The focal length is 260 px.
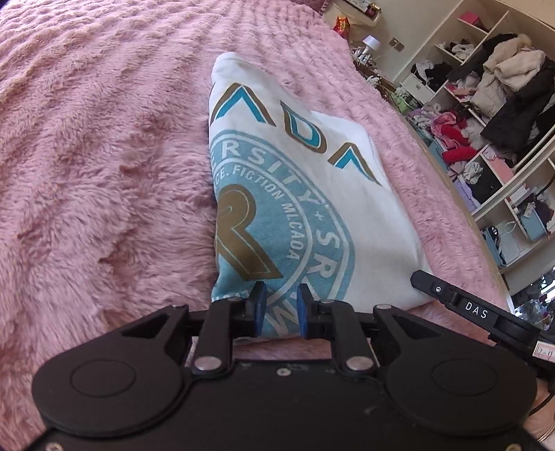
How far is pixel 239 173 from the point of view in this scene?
18.7 cm

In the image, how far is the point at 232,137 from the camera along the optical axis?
0.686ft

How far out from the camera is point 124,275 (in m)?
0.132

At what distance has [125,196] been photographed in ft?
0.521

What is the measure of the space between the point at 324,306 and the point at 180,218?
4.81 inches

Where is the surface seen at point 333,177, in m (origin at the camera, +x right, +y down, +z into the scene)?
(0.046, -0.047, 0.242)

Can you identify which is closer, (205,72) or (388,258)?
(388,258)

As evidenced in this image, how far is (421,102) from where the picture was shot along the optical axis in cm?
204.2

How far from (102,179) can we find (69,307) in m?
0.097

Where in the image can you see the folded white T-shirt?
[312, 194]

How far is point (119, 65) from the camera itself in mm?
235

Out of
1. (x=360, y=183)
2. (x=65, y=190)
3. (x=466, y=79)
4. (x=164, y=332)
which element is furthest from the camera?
(x=466, y=79)

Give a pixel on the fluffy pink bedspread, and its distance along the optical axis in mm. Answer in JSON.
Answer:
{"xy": [104, 173], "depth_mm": 159}

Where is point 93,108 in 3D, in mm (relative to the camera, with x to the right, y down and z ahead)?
(-190, -118, 183)

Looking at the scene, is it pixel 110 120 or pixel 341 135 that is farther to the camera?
pixel 341 135

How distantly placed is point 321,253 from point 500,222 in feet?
7.183

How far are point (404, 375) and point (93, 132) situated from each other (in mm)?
262

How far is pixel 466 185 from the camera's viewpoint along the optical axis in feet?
5.242

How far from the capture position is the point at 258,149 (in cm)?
20.7
